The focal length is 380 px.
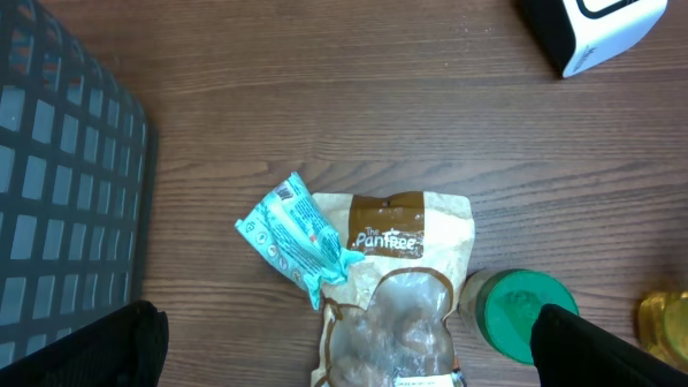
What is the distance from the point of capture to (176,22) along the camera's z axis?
16.96 inches

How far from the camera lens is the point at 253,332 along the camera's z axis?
0.358 meters

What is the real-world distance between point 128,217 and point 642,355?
0.364 meters

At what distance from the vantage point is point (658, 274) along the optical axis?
1.116ft

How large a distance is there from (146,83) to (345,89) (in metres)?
0.227

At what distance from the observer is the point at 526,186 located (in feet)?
1.196

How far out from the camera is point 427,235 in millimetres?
335

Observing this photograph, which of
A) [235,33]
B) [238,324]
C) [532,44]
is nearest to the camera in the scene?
[238,324]

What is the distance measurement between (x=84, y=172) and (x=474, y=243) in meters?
0.334

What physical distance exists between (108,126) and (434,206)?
0.943ft

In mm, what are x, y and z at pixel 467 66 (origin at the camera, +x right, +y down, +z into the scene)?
(130, -134, 393)

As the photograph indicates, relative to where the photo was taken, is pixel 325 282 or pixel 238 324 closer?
pixel 325 282

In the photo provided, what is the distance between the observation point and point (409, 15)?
40.9 centimetres

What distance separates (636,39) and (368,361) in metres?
0.396

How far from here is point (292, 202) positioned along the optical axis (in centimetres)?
34.6

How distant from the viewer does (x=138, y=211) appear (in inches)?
14.03

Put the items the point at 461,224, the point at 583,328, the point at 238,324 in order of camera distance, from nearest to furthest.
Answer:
the point at 583,328, the point at 461,224, the point at 238,324

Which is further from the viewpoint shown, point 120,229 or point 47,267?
point 120,229

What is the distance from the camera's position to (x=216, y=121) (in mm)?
402

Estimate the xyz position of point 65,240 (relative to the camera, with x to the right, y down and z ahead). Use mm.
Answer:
(-192, 32, 252)

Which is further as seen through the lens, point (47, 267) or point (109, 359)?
point (47, 267)

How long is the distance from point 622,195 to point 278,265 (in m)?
0.330

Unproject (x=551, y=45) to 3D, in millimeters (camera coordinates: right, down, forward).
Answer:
(207, -147, 371)
